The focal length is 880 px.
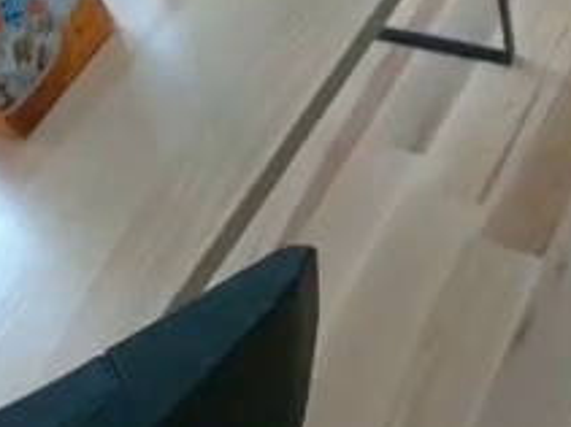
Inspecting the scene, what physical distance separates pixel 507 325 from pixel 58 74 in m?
0.237

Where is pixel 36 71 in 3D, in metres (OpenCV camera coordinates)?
(-0.099, -0.059, 0.380)

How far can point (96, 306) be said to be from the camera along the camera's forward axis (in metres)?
0.321

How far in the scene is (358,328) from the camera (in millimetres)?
456

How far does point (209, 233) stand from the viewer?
1.072 ft

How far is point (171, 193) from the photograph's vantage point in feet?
1.127

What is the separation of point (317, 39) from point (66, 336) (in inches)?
5.99

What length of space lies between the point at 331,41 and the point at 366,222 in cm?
14.9

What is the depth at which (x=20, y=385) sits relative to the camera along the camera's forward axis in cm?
31.2

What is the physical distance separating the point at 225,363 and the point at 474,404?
13.93 inches

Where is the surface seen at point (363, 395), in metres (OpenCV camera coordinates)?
(0.039, 0.088, 0.433)

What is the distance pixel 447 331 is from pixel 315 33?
16.5 centimetres

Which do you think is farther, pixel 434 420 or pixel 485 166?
pixel 485 166

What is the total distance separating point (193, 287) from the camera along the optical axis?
32.0 cm

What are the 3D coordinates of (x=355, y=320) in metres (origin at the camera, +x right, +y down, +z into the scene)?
(0.038, 0.054, 0.458)

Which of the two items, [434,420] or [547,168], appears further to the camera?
[547,168]

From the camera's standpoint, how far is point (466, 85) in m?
0.532

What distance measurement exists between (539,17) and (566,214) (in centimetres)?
16.1

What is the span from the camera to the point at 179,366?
7.8cm

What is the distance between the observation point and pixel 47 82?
15.19 inches
